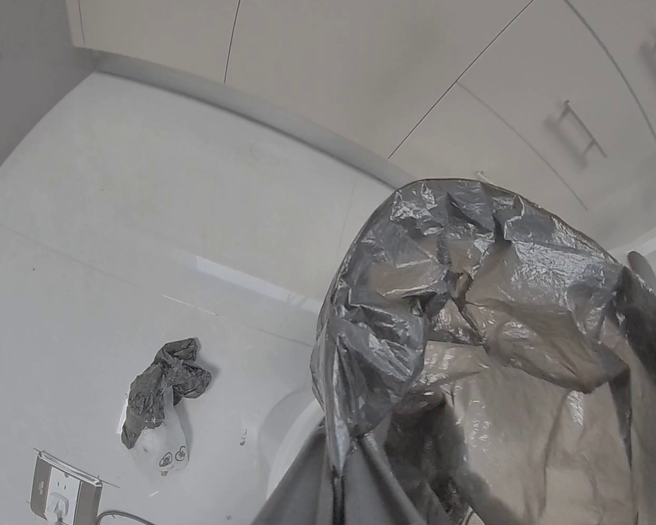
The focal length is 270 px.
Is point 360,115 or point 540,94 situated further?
point 360,115

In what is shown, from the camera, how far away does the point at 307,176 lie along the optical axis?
2.018ft

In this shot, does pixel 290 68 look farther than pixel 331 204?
No

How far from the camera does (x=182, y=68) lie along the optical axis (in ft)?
1.526

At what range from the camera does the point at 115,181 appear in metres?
0.430

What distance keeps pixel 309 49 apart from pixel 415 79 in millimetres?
187

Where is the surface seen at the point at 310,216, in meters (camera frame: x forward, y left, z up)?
(0.579, 0.036, 0.098)

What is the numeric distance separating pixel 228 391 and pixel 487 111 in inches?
25.78

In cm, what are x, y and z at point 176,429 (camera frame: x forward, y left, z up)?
(30.5, 21.1, -22.5)

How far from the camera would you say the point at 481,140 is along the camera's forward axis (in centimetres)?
47.2

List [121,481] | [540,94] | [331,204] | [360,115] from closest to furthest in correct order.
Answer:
[121,481] → [540,94] → [360,115] → [331,204]

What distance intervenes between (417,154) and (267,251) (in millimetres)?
373

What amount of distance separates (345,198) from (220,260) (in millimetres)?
323

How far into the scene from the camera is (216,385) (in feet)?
1.262

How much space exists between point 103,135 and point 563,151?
920mm

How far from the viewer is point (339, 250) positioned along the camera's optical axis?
1.895ft

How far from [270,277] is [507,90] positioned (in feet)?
1.752

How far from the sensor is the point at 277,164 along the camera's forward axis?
59.5cm

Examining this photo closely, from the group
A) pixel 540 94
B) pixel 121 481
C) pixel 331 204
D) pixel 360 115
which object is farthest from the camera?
pixel 331 204

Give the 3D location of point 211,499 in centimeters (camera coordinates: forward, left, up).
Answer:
(30.3, 18.1, -35.4)

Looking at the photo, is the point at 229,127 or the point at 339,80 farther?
the point at 229,127

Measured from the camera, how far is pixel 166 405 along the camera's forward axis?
0.303 meters

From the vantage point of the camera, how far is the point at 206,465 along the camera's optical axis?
326 mm
